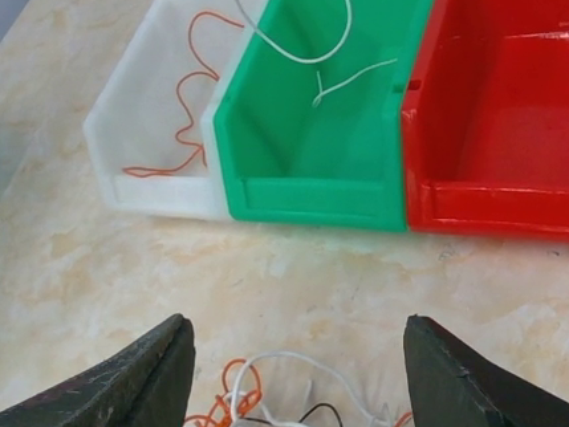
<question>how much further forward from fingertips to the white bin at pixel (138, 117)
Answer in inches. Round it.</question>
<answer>11 inches</answer>
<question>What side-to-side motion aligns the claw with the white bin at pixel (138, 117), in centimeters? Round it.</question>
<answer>left 13 centimeters</answer>
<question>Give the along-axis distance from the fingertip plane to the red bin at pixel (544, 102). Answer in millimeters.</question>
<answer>215 millimeters</answer>
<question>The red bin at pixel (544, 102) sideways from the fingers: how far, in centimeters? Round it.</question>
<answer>right 15 centimeters</answer>
